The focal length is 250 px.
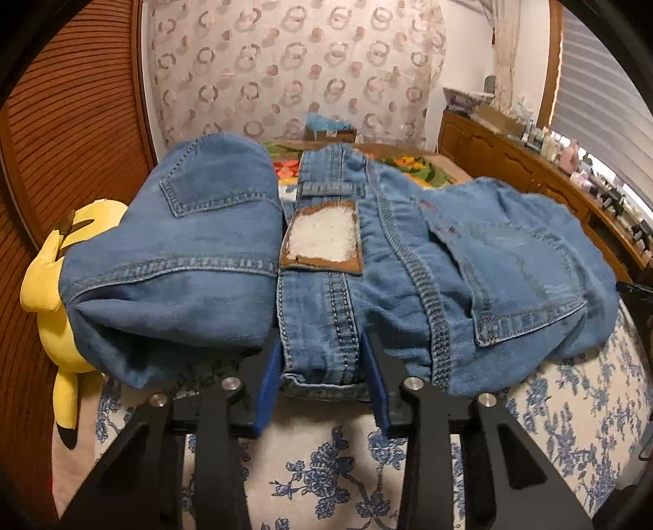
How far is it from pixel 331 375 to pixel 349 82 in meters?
2.02

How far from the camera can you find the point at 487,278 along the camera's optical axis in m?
0.14

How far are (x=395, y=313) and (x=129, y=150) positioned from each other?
3.451 feet

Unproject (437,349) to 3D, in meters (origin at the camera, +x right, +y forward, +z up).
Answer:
(0.057, 0.113, -0.040)

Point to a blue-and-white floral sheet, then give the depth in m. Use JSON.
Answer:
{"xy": [327, 469], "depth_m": 0.097}

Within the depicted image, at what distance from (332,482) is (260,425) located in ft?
0.23

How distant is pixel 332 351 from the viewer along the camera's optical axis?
0.369 feet

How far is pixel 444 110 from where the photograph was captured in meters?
1.70

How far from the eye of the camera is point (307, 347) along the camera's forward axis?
11.3cm

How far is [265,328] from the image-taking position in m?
0.12

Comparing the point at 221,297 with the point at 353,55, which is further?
the point at 353,55

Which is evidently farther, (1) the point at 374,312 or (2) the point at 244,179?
(2) the point at 244,179

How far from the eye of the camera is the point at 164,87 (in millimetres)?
1198

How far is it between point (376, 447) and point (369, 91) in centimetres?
208.8

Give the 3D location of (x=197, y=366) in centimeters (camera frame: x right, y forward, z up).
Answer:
(-7.7, 12.9, -5.8)

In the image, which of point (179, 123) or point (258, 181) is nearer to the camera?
point (258, 181)

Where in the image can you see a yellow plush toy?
(53, 285)

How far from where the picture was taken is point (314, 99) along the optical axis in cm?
156.0

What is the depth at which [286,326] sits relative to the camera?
0.12 meters
